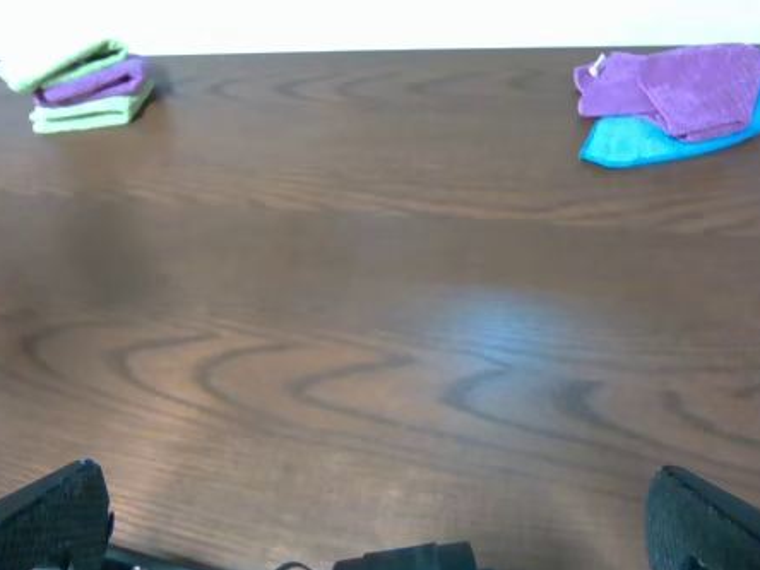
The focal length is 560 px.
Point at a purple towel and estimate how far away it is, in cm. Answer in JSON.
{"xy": [118, 79], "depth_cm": 78.3}
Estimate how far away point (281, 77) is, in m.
0.82
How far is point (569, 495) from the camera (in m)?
0.41
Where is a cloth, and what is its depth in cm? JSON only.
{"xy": [106, 112], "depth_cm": 79.6}
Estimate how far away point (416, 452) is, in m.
0.44
